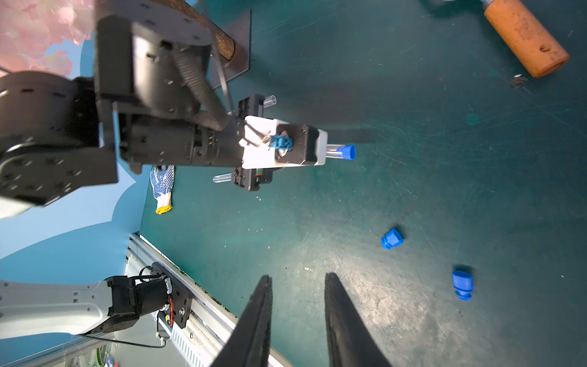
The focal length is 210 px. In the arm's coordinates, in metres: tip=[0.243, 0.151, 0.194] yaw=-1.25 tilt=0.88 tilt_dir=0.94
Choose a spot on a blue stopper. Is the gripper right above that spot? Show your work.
Blue stopper: at (461, 278)
Spot straight below the gripper: (382, 247)
Error right in the image ≈ 0.068 m
Error up in the image ≈ -0.020 m
Image right, in the arm's axes = (cos(yaw), sin(yaw)) = (cos(-1.25), sin(-1.25)) = (0.315, -0.949)
Image up, in the arm's axes = (-sin(yaw), cos(yaw)) = (0.949, 0.315)
Move = error right × image right + error up × image up = 0.068 × (0.315, -0.949) + (-0.020) × (0.949, 0.315) = (0.002, -0.071) m
Goal = tip + move = (0.243, 0.151) + (0.002, -0.071) = (0.245, 0.080) m
Distance to move = √(0.002² + (-0.071)²) = 0.071 m
Lined up (within 0.02 m)? 0.071 ≥ 0.02, so no
